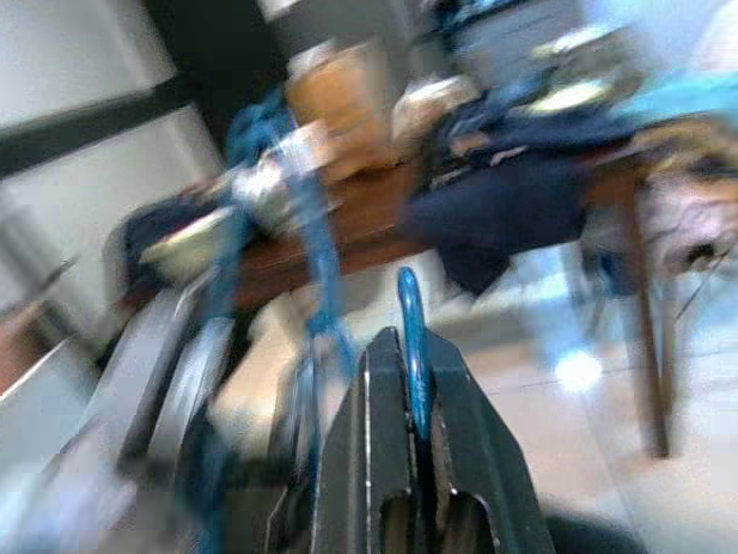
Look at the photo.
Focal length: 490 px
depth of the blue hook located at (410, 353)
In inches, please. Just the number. 3
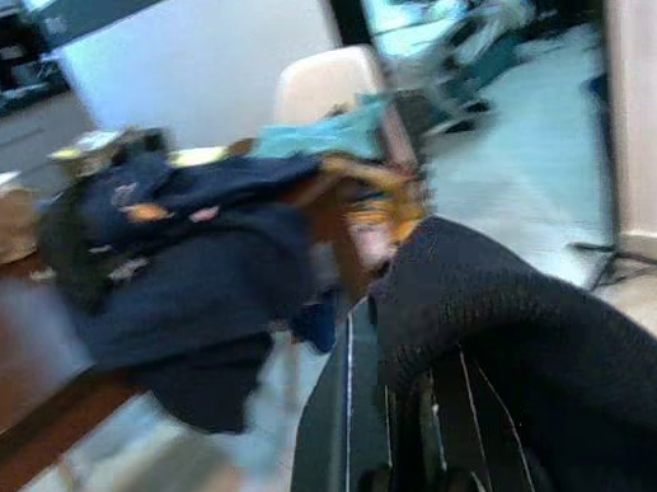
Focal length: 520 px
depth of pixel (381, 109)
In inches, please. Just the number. 41
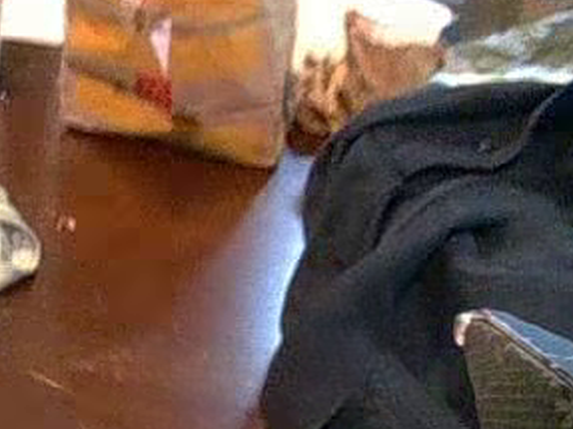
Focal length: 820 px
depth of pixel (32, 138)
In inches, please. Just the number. 25
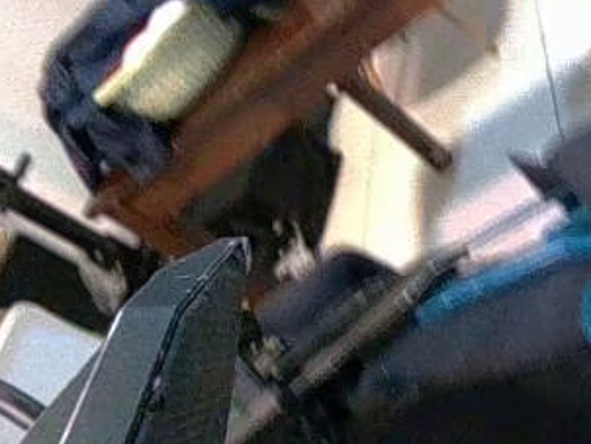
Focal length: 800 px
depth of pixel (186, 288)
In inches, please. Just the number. 4
